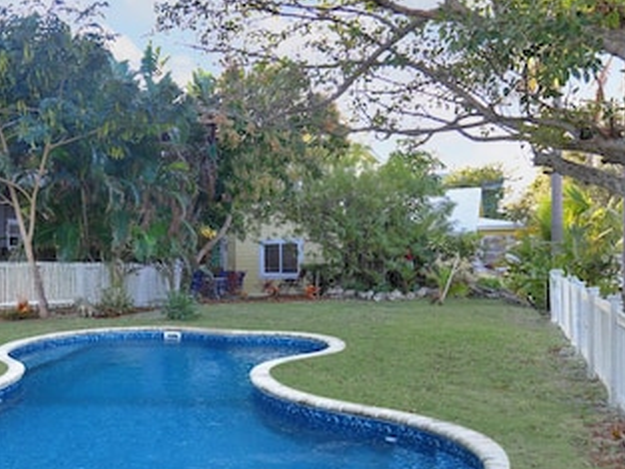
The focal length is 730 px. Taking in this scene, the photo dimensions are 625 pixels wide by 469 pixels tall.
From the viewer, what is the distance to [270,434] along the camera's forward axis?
321 inches

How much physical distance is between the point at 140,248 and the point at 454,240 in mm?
10338

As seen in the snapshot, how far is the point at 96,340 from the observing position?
47.4 ft

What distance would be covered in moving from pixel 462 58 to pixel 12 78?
38.5 feet

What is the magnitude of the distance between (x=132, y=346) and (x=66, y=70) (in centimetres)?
667

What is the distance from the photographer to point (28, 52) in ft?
50.5

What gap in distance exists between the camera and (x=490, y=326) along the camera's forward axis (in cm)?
1572

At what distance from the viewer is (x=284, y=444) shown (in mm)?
7767

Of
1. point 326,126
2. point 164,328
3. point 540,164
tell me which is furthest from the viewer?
point 164,328

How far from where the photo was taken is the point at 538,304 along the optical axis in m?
20.5

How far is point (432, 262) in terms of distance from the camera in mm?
24911

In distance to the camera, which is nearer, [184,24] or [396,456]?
[396,456]

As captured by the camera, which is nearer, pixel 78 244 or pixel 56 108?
pixel 56 108

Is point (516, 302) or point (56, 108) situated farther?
point (516, 302)

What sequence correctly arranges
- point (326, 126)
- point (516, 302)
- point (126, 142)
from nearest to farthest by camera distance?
point (326, 126) < point (126, 142) < point (516, 302)

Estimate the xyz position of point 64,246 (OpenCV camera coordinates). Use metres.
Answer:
(-7.27, 0.33, 20.81)

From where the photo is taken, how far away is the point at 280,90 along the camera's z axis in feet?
28.0

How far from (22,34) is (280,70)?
9.41 meters

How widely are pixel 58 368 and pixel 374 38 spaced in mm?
7581

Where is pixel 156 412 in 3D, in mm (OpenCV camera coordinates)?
(-1997, 2288, 9163)

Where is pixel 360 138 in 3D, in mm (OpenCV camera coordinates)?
(578, -1230, 9886)

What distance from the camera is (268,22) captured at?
8.97 m

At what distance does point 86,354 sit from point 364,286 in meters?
13.1
